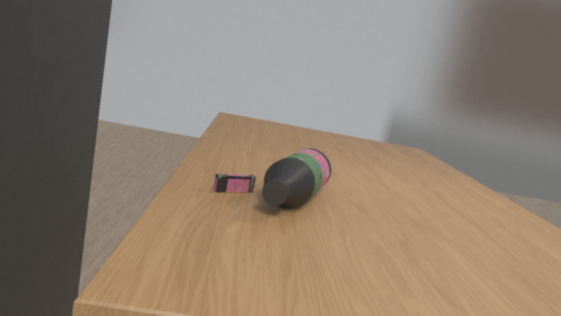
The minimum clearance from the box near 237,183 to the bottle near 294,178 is 21 mm.
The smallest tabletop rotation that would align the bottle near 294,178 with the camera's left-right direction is 72 deg.
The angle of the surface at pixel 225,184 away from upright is 0 deg.
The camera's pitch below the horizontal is 11 deg.
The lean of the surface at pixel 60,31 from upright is 0 deg.
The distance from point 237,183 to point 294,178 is 94 mm.
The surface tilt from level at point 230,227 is 0 deg.
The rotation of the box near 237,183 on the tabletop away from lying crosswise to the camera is 34 deg.
